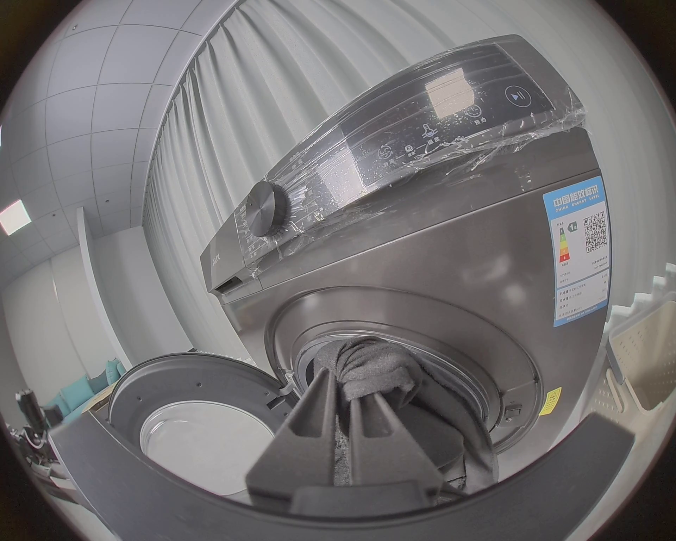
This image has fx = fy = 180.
[request] Of the two, the spot at pixel column 227, row 398 and the spot at pixel column 335, row 246, which is closest to the camera?
[reply] The spot at pixel column 335, row 246.
[request] Depth reading at the spot at pixel column 269, row 148? Answer in cm.
[reply] 75.2 cm.
[request] Pick the nearer of the spot at pixel column 212, row 184 and the spot at pixel column 380, row 292.
[reply] The spot at pixel column 380, row 292.
[request] Need the closer of the spot at pixel column 326, row 371 and the spot at pixel column 346, row 128 to the camera.
[reply] The spot at pixel column 326, row 371.
